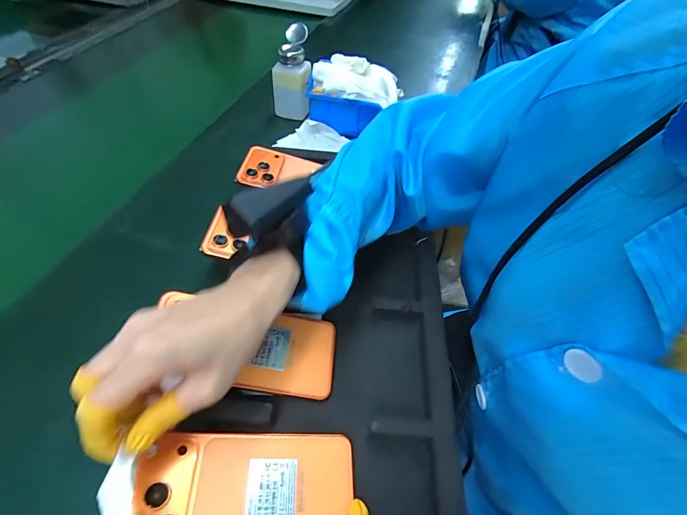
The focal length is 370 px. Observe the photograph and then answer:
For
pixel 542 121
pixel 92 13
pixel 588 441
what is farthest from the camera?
pixel 92 13

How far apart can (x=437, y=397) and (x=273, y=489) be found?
15.1 centimetres

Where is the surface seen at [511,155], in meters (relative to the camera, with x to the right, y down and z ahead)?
(0.123, -0.074, 0.269)

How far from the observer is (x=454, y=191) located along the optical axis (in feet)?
1.092

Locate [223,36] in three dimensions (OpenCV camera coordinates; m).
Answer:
(-0.331, -0.609, 1.017)

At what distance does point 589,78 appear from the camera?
0.723ft

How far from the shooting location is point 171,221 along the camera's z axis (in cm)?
45.1

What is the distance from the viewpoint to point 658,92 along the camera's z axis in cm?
19.3

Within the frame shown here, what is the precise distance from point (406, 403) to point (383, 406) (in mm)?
20

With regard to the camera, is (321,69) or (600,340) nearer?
(600,340)

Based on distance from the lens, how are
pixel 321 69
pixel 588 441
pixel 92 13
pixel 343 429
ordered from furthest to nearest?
pixel 92 13, pixel 321 69, pixel 343 429, pixel 588 441

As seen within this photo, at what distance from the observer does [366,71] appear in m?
0.558

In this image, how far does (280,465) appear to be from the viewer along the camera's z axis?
27.9 cm

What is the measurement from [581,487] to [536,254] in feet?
0.437

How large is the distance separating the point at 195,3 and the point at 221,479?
41.99 inches

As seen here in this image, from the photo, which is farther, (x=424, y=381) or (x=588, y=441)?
(x=424, y=381)

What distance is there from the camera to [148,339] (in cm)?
21.0

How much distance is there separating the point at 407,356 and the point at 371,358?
34mm

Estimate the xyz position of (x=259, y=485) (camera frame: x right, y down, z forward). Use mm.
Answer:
(-61, 166, 268)

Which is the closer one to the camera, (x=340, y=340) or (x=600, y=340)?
(x=600, y=340)

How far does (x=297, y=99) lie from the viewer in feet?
1.949

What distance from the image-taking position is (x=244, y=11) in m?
0.929

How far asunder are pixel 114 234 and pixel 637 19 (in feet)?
1.616
